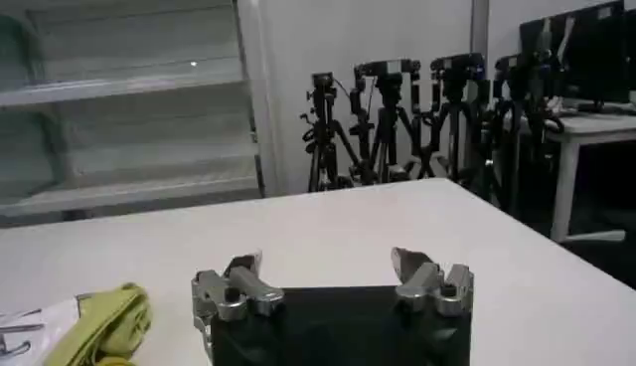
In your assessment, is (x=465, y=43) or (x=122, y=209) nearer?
(x=122, y=209)

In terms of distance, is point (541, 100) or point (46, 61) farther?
point (46, 61)

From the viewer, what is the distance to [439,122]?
140.5cm

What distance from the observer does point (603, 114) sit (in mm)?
1418

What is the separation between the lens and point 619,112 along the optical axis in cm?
143.4

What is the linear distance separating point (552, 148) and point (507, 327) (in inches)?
48.78

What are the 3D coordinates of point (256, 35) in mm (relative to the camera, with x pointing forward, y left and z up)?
(1421, 283, 667)

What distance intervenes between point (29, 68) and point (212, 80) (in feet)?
2.945

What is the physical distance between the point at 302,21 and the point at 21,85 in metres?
1.222

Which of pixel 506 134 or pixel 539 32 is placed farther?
pixel 539 32

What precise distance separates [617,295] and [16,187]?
1.724 metres

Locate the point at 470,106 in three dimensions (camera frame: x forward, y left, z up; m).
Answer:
(1.282, -0.581, 0.322)

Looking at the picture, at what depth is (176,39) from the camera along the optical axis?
1.413 m

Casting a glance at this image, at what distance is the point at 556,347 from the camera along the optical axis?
0.276 metres

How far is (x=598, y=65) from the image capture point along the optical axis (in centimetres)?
129.9

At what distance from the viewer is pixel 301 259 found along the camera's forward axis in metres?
0.465

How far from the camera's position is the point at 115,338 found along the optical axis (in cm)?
29.3

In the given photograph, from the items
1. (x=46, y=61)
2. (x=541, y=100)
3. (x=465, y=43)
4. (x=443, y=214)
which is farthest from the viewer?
(x=465, y=43)

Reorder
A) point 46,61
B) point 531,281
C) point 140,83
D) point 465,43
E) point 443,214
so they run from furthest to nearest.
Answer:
point 465,43 → point 46,61 → point 140,83 → point 443,214 → point 531,281

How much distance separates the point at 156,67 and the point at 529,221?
1755 millimetres

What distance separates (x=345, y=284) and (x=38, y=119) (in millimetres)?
1606

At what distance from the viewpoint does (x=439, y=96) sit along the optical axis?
4.754 feet

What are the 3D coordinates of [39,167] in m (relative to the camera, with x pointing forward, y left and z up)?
(1.362, 1.184, 0.091)
